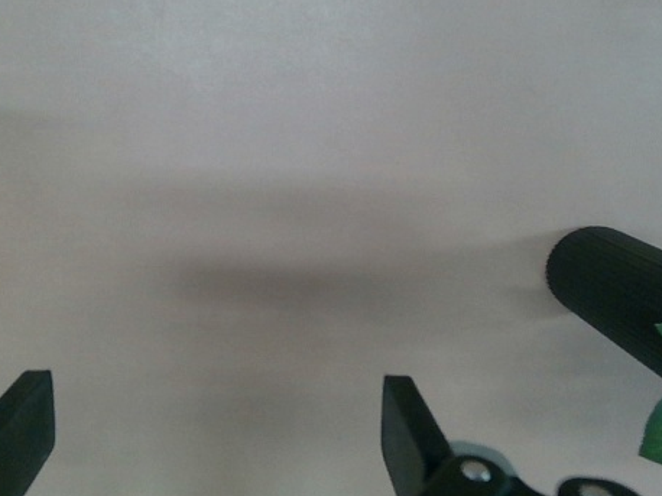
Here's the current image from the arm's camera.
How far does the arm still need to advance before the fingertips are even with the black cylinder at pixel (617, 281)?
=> About 302 millimetres
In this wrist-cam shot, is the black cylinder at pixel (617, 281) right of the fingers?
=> Yes
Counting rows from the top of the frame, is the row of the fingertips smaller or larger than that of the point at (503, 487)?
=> Smaller
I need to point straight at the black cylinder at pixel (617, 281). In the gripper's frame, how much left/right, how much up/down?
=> Right: 320 millimetres, down: 61 millimetres
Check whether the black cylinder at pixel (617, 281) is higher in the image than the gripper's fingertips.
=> Yes
